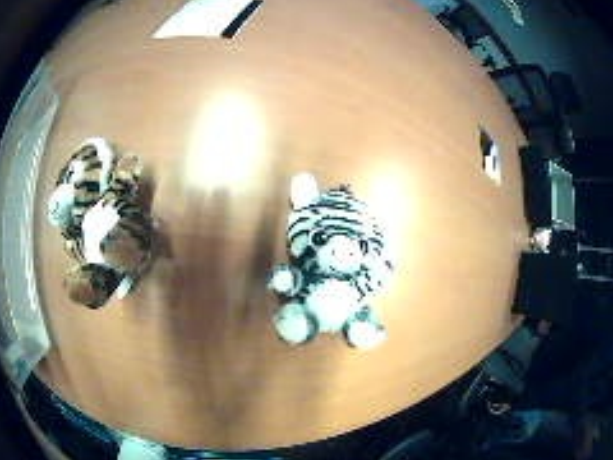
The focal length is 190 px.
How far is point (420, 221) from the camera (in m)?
0.301
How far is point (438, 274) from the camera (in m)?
0.332
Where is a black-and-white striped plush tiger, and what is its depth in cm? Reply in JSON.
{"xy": [338, 267], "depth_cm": 14.5}
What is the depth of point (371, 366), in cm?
27.8
